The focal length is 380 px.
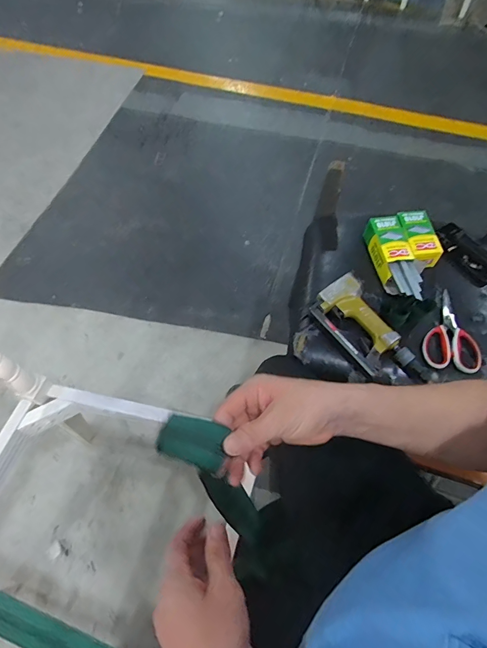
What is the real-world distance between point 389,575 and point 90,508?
92.3 centimetres

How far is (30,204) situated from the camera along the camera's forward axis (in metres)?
1.723

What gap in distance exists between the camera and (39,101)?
195.8 centimetres

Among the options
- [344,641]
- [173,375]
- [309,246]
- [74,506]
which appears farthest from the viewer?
[173,375]

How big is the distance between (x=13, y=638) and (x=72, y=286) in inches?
48.96

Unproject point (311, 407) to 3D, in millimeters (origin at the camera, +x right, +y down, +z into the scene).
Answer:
(68, 83, 378)

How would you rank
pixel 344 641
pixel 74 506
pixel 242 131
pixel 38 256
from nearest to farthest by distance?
pixel 344 641, pixel 74 506, pixel 38 256, pixel 242 131

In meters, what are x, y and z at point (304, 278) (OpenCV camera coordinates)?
(0.145, -0.106, 0.897)

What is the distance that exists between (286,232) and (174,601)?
1424 mm

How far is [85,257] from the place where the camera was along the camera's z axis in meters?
1.545

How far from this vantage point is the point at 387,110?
1825 mm

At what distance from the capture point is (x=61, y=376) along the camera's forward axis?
1.201 meters

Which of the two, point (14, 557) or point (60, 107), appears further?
point (60, 107)

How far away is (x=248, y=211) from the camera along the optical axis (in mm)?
1661

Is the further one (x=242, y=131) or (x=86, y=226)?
(x=242, y=131)

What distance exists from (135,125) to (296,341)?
156.0 centimetres

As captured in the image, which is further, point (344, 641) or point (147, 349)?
point (147, 349)

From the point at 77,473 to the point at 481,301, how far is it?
110.0cm

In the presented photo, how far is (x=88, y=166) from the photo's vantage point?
1.634 meters

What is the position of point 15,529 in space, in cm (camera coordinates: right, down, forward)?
(-58.6, 52.9, 97.3)

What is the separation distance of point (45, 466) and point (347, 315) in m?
0.931

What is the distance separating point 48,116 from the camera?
1969mm

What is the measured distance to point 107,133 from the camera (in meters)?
1.696
